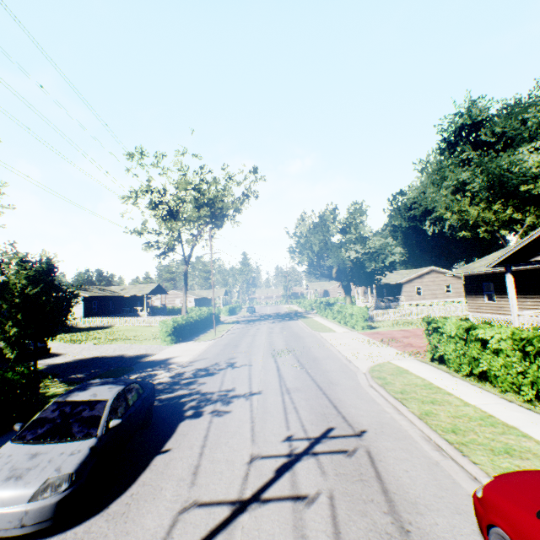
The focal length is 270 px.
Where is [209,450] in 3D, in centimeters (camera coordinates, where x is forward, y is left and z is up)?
(669, 150, -449)

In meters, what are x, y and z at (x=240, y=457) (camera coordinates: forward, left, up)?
(6.32, 0.68, -4.39)

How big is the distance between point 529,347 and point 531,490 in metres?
6.16

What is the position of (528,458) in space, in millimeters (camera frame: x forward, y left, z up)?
(5438, -5208, -3798)

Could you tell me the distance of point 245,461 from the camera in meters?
6.14

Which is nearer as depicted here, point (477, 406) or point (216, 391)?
point (477, 406)

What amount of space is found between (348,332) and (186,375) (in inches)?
587

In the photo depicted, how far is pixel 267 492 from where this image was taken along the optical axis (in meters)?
5.15

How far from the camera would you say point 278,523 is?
174 inches

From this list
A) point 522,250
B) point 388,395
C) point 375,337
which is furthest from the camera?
point 375,337

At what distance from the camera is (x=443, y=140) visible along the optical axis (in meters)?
58.8

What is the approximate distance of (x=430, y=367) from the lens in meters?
11.9

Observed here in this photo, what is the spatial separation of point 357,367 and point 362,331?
11.8 meters

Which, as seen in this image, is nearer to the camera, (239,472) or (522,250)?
(239,472)

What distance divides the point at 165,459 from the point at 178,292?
64.0 metres

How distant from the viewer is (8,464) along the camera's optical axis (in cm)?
484

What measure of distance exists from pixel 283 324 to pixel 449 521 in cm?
2983

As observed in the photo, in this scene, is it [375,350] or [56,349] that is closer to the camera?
[375,350]

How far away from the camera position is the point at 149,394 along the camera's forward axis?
8359mm

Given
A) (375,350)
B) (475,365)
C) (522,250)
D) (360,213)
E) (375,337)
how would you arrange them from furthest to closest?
(360,213), (375,337), (375,350), (522,250), (475,365)

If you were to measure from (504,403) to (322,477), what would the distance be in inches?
250

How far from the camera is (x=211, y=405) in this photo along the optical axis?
956cm

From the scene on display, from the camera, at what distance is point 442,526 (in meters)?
4.18
